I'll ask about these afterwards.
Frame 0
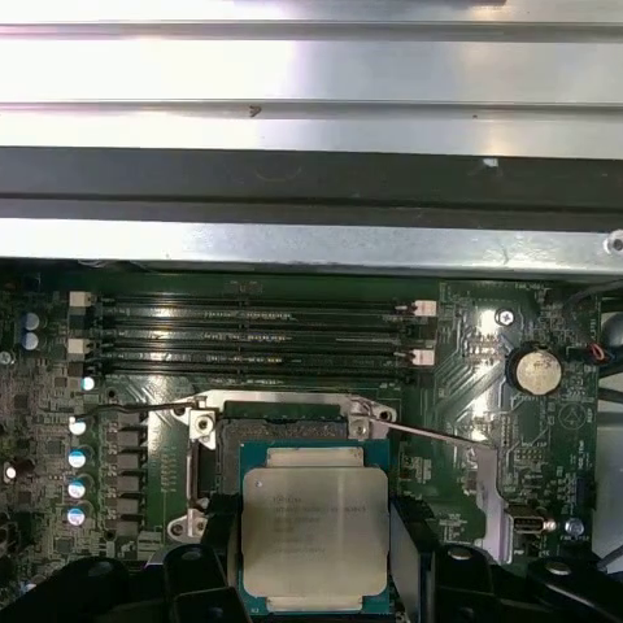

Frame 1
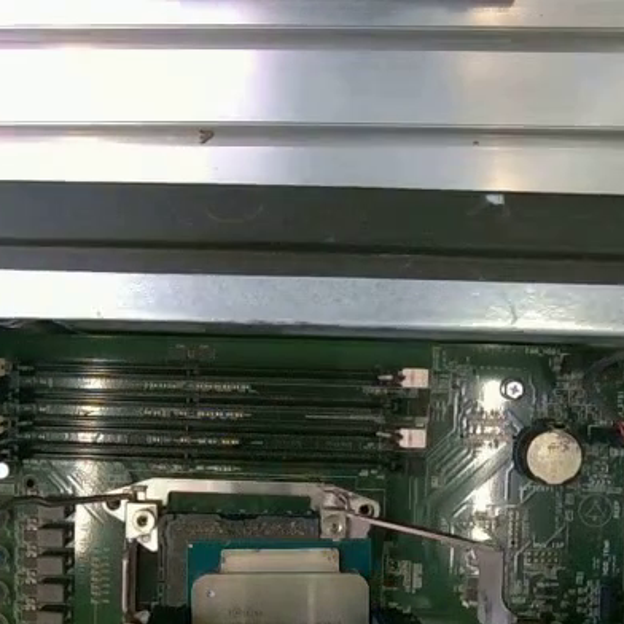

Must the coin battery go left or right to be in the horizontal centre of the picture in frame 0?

Left.

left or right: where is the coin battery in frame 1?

Right.

